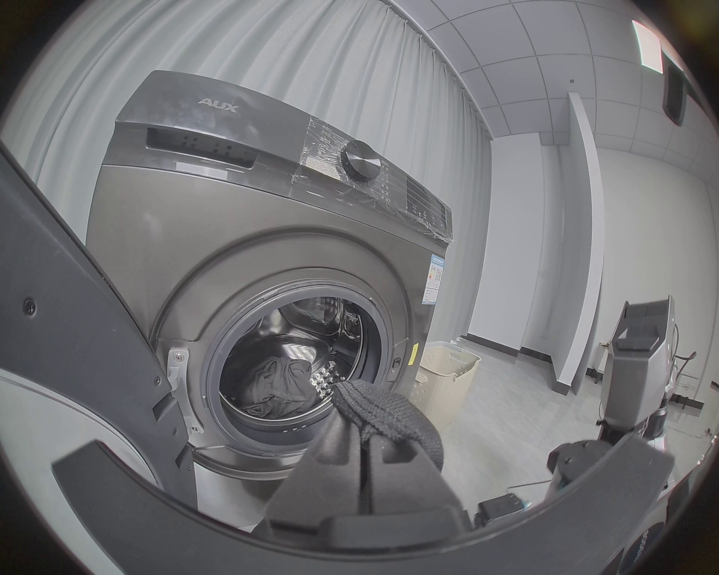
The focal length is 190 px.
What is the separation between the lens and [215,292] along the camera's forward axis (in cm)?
18.7

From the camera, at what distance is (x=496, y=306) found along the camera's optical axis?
2.058m

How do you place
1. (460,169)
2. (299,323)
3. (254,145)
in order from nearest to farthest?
(254,145)
(299,323)
(460,169)

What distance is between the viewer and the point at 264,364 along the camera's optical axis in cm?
47.7

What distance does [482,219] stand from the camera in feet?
6.439

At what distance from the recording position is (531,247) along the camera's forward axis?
1821 mm

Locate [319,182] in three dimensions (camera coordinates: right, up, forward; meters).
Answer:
(-0.049, 0.129, 0.221)

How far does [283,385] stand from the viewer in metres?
0.419

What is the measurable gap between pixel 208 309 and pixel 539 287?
286.2 cm

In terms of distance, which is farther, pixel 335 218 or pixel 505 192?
pixel 505 192

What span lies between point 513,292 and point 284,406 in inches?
100.17

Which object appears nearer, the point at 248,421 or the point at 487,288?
the point at 248,421

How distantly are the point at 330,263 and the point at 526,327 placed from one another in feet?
8.467

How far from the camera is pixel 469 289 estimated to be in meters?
2.000

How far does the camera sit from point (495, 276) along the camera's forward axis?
6.843ft

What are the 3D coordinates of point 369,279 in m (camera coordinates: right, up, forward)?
(0.016, 0.012, 0.324)

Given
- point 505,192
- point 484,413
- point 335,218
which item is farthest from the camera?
point 505,192

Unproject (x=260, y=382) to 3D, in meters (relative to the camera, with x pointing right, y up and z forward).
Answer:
(-0.245, -0.239, 0.419)

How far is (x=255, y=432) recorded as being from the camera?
0.900 feet

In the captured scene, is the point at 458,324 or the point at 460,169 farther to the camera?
the point at 458,324

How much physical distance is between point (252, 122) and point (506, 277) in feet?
8.676

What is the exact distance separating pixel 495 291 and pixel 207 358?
2.642 meters

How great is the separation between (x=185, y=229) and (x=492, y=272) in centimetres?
268.3
